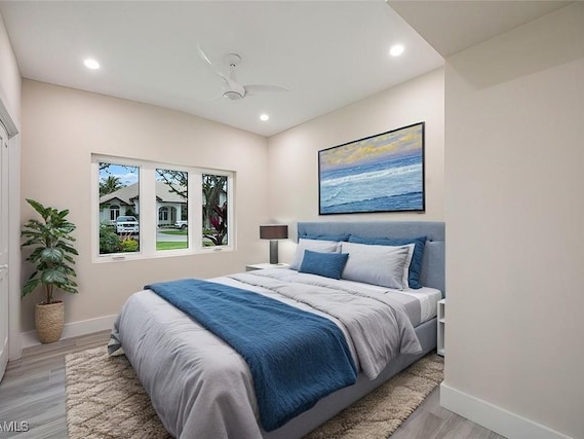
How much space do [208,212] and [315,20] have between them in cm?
319

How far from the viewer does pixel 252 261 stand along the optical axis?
503 centimetres

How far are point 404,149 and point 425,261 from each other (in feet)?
4.15

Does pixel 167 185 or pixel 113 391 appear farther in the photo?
pixel 167 185

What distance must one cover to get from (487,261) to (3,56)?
3.73 meters

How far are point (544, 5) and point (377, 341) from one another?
2.12m

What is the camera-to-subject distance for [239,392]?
134 cm

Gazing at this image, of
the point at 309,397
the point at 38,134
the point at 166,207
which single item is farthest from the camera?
the point at 166,207

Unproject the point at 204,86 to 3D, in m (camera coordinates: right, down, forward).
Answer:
(-1.00, -1.52, 3.36)

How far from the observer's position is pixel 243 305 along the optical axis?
85.8 inches

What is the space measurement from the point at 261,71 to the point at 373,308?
2.49 meters

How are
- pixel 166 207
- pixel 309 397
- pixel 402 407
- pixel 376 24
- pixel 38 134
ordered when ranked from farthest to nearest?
pixel 166 207 > pixel 38 134 > pixel 376 24 > pixel 402 407 > pixel 309 397

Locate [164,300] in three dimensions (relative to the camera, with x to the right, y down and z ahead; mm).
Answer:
(-1062, 675, 2430)

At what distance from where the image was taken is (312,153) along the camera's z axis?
4.46 m

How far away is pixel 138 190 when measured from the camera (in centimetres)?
400

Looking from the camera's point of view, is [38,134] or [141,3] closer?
[141,3]

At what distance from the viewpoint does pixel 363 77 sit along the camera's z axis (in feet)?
10.6

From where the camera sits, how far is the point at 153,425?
1.79m

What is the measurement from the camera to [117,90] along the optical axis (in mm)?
3445

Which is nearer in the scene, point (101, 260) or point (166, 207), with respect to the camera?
point (101, 260)

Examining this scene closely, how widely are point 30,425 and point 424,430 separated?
2.45 metres

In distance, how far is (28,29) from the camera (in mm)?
2329

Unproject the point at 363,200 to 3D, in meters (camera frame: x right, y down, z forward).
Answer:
(0.91, -0.24, 3.77)
